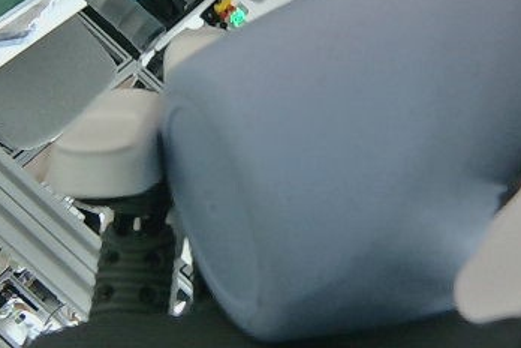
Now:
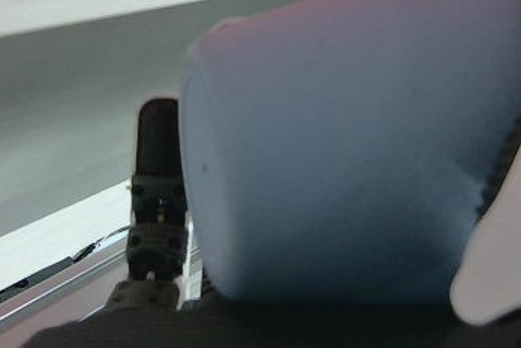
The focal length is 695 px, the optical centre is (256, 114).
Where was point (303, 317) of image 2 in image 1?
moved
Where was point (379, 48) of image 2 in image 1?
moved
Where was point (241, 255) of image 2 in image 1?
moved
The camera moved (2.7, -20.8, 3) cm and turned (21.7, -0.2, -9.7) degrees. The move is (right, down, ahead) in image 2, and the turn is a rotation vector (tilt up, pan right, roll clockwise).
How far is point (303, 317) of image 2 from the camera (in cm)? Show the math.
Same point in image 1: it moved, so can't triangulate
Depth by eye: about 9.9 cm
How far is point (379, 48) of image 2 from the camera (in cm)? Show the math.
Same point in image 1: it moved, so can't triangulate
Depth by eye: about 10.9 cm
